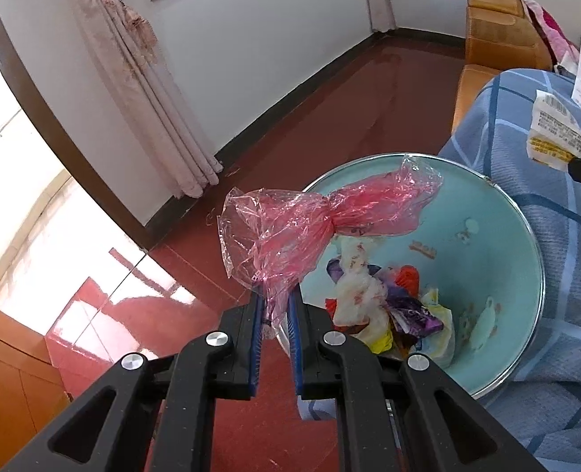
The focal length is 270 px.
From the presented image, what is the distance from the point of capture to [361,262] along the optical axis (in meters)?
0.28

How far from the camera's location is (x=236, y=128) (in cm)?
122.7

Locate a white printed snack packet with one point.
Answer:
(554, 135)

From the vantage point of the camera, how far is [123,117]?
73.9 cm

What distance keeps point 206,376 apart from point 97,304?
1.28m

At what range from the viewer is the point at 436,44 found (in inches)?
70.89

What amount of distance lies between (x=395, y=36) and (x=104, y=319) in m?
3.04

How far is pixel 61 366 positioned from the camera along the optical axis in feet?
2.69

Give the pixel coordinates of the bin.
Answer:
(389, 308)

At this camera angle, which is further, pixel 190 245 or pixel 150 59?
pixel 190 245

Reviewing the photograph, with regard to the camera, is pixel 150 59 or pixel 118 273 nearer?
pixel 150 59

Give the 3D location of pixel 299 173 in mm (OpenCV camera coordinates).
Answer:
(41, -270, 1173)

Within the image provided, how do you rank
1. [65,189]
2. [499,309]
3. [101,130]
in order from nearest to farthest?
[499,309]
[101,130]
[65,189]

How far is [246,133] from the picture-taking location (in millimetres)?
1278

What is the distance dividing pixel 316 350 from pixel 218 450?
0.84m

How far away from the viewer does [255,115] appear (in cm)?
128.8

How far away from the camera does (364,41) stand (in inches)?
71.39

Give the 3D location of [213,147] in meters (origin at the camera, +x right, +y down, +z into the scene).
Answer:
(-0.347, -0.401, 1.162)
